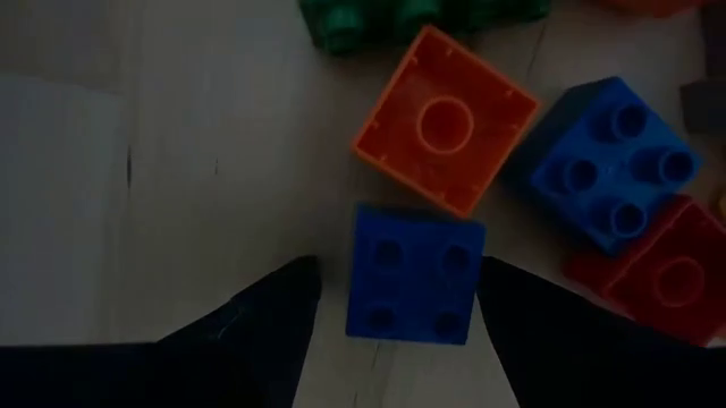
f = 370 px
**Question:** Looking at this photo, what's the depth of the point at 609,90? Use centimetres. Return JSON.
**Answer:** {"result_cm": 8.7}

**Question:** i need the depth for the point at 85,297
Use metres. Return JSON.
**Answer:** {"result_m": 0.108}

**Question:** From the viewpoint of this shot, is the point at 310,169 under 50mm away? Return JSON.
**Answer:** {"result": false}

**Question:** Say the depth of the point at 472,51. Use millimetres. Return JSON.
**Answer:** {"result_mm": 101}

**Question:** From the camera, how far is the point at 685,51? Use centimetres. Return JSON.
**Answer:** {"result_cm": 10.2}

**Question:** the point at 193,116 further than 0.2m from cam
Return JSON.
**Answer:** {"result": false}

